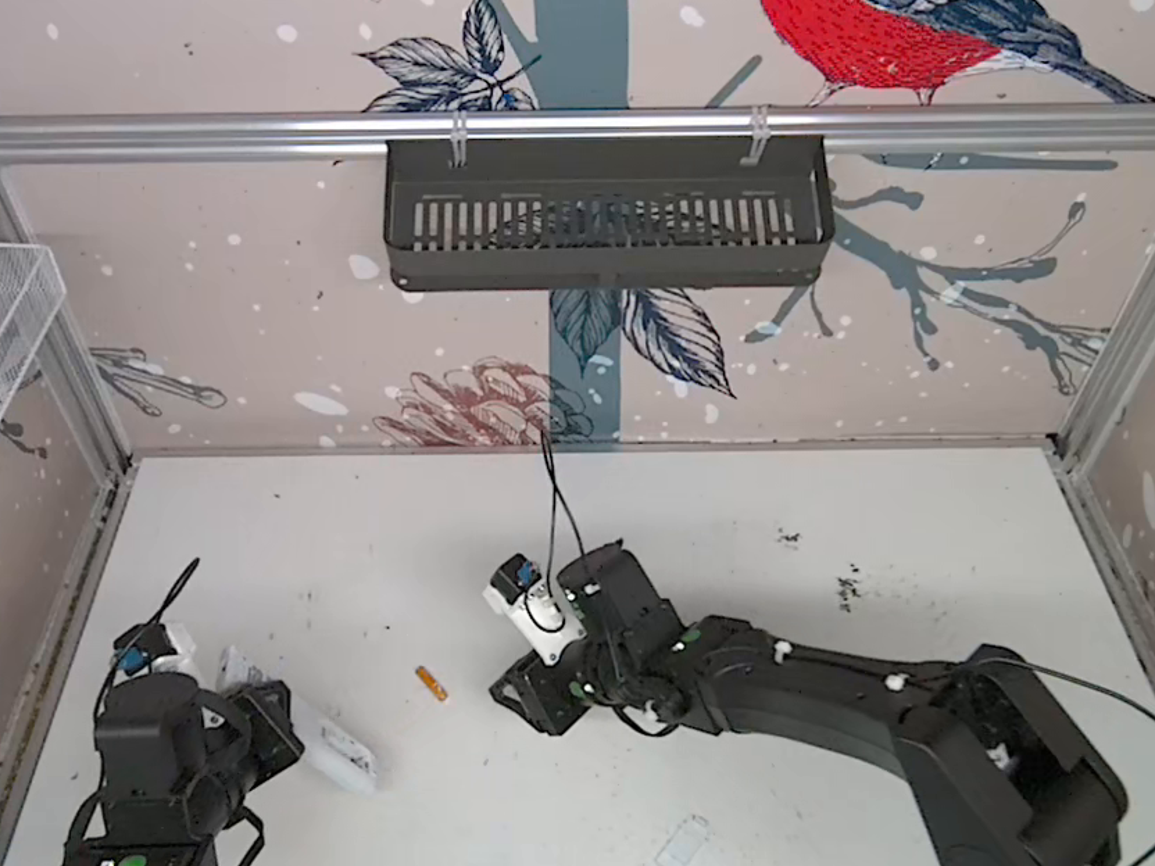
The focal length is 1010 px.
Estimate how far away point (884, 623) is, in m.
1.093
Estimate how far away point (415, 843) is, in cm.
92.6
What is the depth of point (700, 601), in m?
1.142
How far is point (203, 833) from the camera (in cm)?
63.3
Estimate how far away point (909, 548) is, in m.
1.142
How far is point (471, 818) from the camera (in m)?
0.933
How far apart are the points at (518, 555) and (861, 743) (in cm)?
36.1
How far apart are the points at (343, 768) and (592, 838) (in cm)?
23.5
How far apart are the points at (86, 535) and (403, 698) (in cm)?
50.6
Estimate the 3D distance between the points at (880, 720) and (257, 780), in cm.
45.0
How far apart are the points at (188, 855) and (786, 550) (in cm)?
75.1
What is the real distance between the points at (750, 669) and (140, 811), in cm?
39.8
